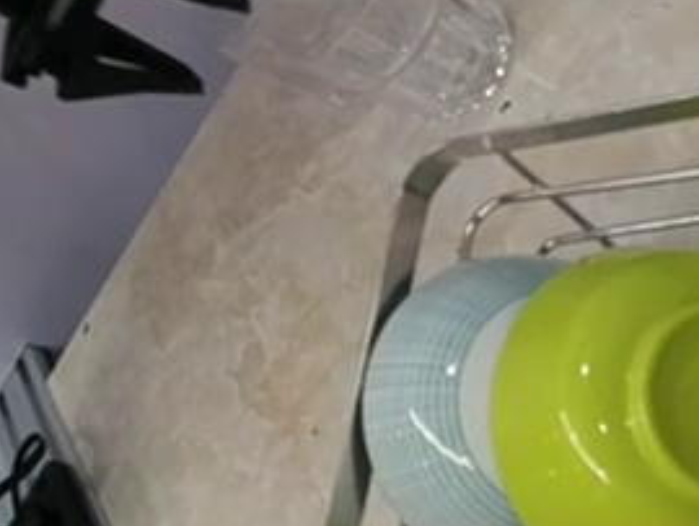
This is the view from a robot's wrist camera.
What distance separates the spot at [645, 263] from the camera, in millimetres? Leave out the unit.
380

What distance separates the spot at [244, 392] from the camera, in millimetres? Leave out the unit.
687

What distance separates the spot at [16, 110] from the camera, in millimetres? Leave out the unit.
814

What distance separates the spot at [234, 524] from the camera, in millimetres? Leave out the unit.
656

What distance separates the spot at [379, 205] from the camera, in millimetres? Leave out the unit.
656

